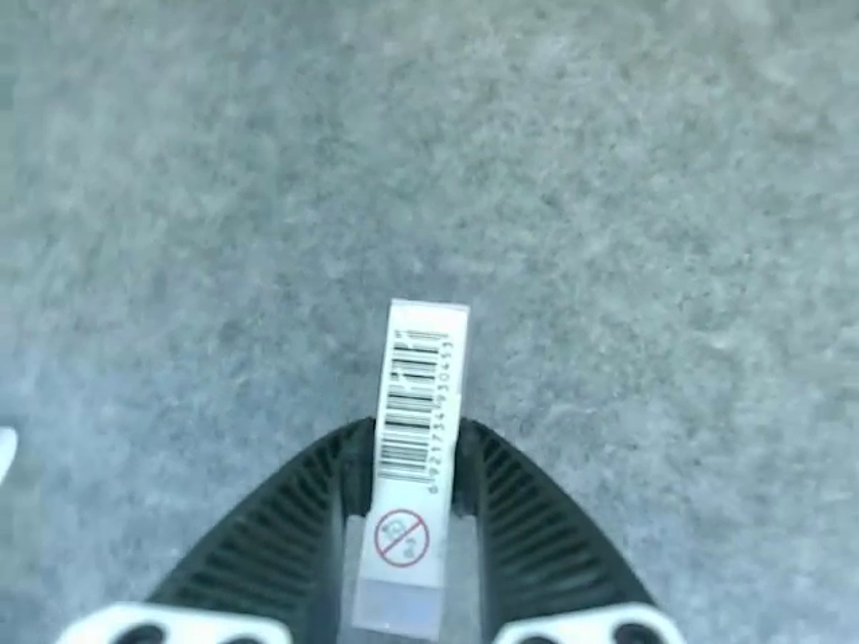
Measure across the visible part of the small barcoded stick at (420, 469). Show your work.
Actual span ≈ 1.6 cm
Opposite edges: (373, 465), (452, 472)
Span in pixels = √((452 − 373)² + (472 − 465)²) = 79 px
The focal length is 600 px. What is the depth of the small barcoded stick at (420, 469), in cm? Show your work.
Depth = focal length × actual span / span in pixels = 600 × 1.6 / 79 = 12.2 cm
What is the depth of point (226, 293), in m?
0.17
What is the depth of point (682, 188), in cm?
15.3
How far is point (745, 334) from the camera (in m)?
0.14
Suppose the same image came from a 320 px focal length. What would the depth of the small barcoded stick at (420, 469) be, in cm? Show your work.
Depth = focal length × actual span / span in pixels = 320 × 1.6 / 79 = 6.5 cm
